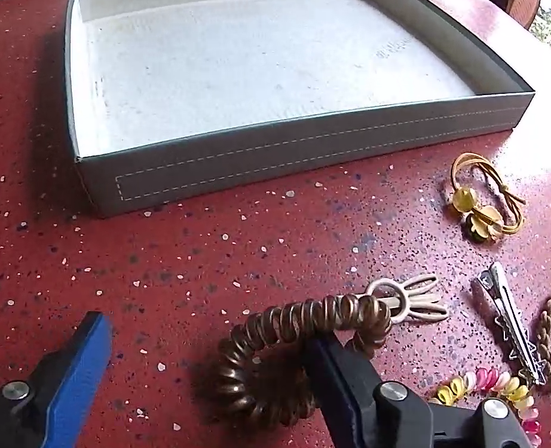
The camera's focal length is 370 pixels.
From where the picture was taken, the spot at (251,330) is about 4.5 inches away.
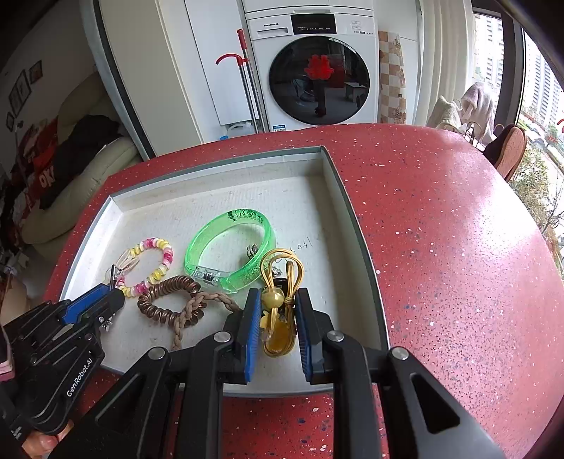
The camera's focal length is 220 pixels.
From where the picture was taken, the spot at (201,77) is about 31.1 inches away.
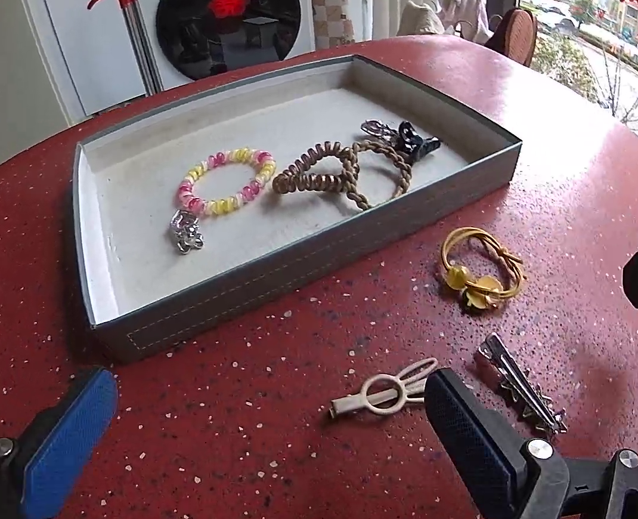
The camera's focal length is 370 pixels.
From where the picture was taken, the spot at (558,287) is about 7.4 inches away.
